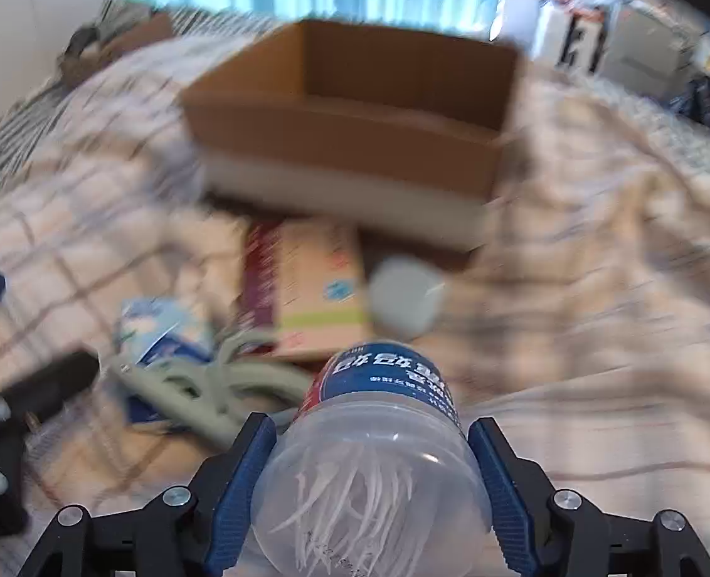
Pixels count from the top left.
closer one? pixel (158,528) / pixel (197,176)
Pixel (158,528)
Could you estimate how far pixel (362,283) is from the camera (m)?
0.248 metres
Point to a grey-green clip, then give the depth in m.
(198,390), 0.176 metres
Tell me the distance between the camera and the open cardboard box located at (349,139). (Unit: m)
0.205 metres
